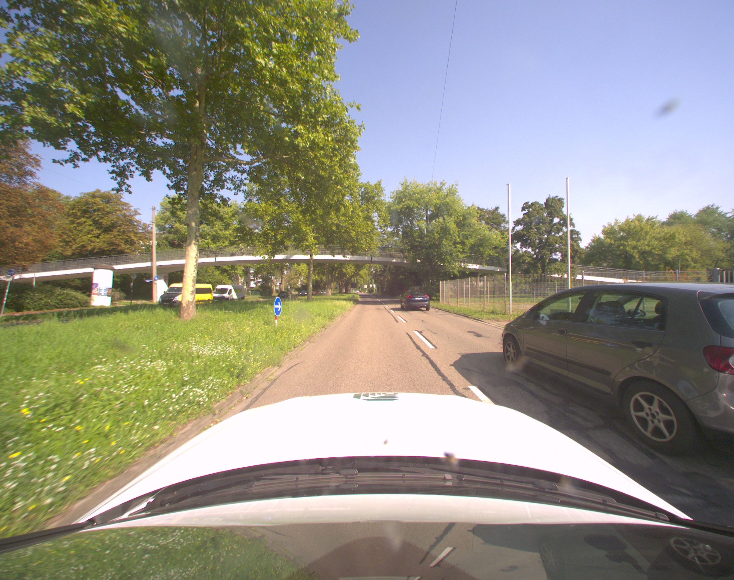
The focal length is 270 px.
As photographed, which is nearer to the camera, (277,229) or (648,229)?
(277,229)

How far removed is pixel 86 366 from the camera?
12.9ft

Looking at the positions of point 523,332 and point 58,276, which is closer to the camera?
point 523,332

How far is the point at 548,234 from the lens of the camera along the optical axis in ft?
109

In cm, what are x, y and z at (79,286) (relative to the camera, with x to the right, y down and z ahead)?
(-4119, -28, 3861)

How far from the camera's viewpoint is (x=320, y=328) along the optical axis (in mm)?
10546

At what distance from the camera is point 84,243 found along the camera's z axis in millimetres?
35705

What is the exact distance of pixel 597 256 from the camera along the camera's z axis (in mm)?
42650

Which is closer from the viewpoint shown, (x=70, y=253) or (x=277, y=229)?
(x=277, y=229)

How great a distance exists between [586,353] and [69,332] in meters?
10.1

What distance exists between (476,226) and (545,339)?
23.9 meters

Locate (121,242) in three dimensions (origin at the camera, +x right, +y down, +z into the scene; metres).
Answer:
(-34.10, -6.20, 37.32)

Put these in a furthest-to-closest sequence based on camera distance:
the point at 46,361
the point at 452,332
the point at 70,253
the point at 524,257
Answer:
1. the point at 70,253
2. the point at 524,257
3. the point at 452,332
4. the point at 46,361

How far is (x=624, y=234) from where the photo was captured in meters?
39.6

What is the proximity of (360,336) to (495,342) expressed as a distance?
4.22 metres

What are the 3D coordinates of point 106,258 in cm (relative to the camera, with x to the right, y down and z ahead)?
(-3821, -419, 3958)

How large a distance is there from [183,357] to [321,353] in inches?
116

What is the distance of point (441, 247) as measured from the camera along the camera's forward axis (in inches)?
1033

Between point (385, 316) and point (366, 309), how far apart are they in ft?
19.8

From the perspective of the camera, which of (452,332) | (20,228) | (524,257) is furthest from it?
(524,257)

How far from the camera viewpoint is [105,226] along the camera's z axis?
1441 inches

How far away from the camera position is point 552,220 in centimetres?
3351

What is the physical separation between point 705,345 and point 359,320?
516 inches
